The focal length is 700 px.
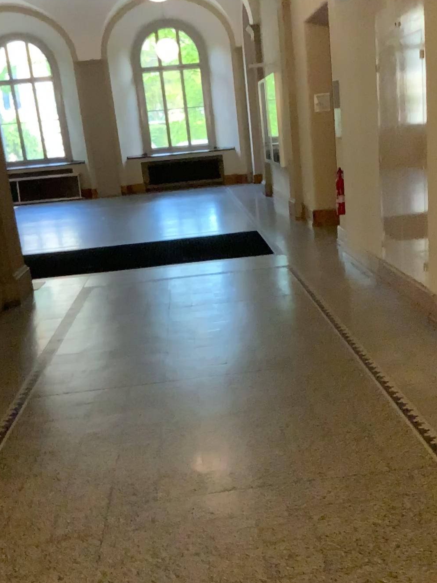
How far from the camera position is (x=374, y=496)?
2.71m

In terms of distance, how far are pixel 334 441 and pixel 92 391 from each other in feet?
5.26

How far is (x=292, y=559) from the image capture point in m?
2.39

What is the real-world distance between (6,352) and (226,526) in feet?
9.53

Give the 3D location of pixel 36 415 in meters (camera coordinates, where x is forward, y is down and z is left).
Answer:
(3.91, 0.69, 1.01)

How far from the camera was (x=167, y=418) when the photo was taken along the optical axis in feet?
12.1

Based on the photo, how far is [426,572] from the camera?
7.34ft

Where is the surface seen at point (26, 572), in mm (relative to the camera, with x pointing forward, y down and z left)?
(2484, 995, 679)

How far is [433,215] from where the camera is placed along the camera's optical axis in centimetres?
466

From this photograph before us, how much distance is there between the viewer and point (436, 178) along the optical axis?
457cm

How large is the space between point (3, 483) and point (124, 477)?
0.55 metres

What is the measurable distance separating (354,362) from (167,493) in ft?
5.51

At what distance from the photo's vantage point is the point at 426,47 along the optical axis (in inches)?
179

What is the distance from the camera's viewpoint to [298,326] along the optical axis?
4964 mm

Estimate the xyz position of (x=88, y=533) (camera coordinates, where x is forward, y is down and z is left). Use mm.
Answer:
(2687, 928, 497)

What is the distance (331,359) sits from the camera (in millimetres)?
4282
